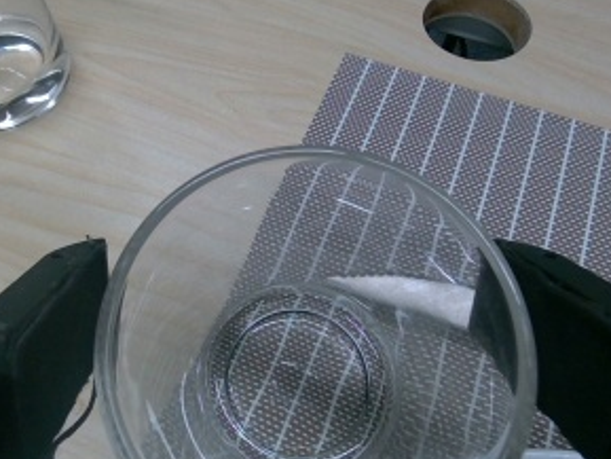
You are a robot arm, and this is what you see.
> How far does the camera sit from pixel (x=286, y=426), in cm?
14.0
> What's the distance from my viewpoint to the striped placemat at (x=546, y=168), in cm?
19.6
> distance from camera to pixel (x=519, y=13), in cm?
23.6
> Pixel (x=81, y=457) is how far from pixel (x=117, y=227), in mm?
84
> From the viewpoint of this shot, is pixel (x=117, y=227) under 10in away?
yes
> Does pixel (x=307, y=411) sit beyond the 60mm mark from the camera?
yes
